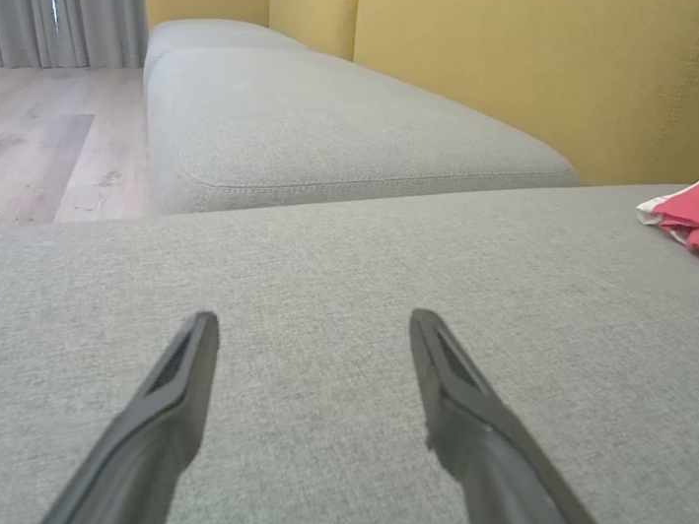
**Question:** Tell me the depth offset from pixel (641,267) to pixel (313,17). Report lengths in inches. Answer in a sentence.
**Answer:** I'd say 60.4 inches.

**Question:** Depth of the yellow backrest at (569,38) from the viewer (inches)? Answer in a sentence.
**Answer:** I'd say 29.8 inches.

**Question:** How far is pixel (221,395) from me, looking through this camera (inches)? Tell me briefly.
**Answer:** Roughly 6.7 inches from the viewpoint.

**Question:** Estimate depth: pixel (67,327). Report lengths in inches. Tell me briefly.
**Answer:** Around 7.7 inches.

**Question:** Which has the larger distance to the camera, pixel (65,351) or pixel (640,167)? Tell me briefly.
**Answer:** Pixel (640,167), by depth.

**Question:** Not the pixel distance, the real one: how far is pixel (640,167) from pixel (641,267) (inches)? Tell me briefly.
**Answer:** roughly 18.1 inches

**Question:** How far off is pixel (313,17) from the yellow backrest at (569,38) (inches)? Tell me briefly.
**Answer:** Roughly 51.3 inches in a straight line.

